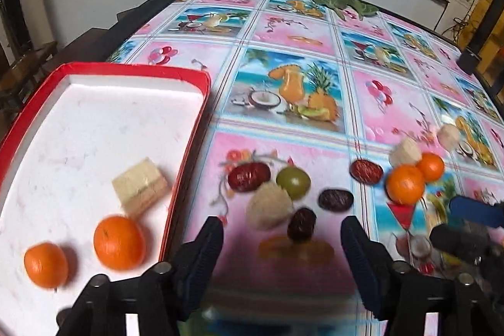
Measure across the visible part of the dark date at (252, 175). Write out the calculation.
Physical span: about 3.2 cm
Edge pixels: (228, 180), (270, 173)
Apparent span = sqrt((270 - 228)^2 + (180 - 173)^2) = 43 px
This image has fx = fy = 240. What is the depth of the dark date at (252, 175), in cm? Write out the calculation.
Depth = focal length * physical span / apparent span = 240 * 3.2 / 43 = 17.9 cm
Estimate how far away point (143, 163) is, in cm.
14.2
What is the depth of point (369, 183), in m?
0.195
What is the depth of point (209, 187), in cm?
17.6
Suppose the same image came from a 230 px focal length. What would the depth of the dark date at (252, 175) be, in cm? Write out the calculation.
Depth = focal length * physical span / apparent span = 230 * 3.2 / 43 = 17.1 cm
